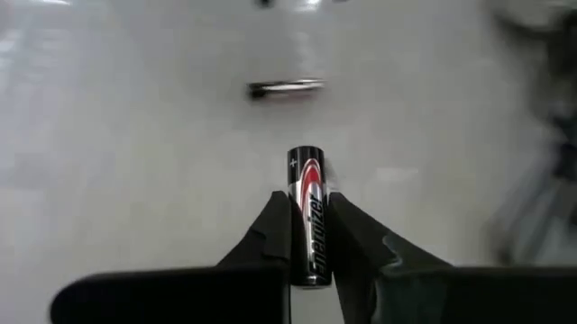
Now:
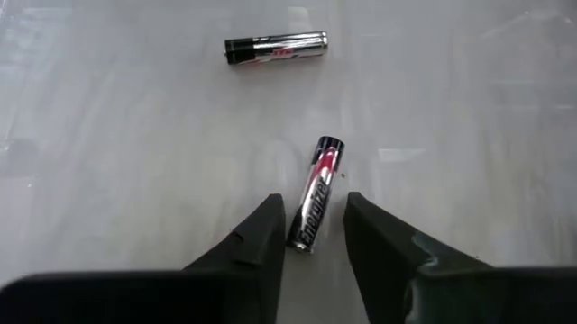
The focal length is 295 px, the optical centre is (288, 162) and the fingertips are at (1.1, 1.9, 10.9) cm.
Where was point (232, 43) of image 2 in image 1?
[252, 85]
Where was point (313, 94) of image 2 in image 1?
[312, 123]
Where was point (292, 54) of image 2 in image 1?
[297, 93]
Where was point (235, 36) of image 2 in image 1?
[254, 80]
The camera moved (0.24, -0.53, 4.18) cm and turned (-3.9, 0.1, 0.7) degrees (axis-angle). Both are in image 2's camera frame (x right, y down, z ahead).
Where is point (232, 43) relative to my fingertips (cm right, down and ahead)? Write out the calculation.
Same point in image 1: (252, 85)
Lens distortion: small
With the camera's turn undone = (252, 85) rotated by (3.9, -0.1, -0.7) degrees = (250, 64)
Parallax in y = 64 - 43 = 21 px
Pixels from centre = 64 - 162 = -98 px
Depth = (focal length * move down - pixels from centre * move ahead) / parallax = (295 * (-0.53) - (-98) * 4.18) / 21 = (-156.35 - (-409.64)) / 21 = 253.29 / 21 = 12.1 cm
Right of the camera = (x - centre x) * depth / focal length = (232 - 288) * 12.1 / 295 = -2.3 cm
Down from the camera = (y - centre y) * depth / focal length = (43 - 162) * 12.1 / 295 = -4.9 cm
Offset = (right, down, depth) - fingertips = (-2.3, -4.9, 12.1) - (1.1, 1.9, 10.9) = (-3.4, -6.8, 1.2) cm
Would the fingertips close on that exact spot? no
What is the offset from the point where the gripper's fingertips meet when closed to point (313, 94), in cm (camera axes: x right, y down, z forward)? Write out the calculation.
Same point in image 1: (312, 123)
Lens distortion: small
With the camera's turn undone = (312, 123) rotated by (3.9, -0.1, -0.7) degrees = (311, 102)
Parallax in y = 102 - 94 = 8 px, too small to triangulate
Estimated depth ≈ 12.1 cm
Right of the camera = (x - centre x) * depth / focal length = (313 - 288) * 12.1 / 295 = 1.0 cm
Down from the camera = (y - centre y) * depth / focal length = (94 - 162) * 12.1 / 295 = -2.8 cm
Offset = (right, down, depth) - fingertips = (1.0, -2.8, 12.1) - (1.1, 1.9, 10.9) = (-0.1, -4.7, 1.2) cm
Would the fingertips close on that exact spot? no
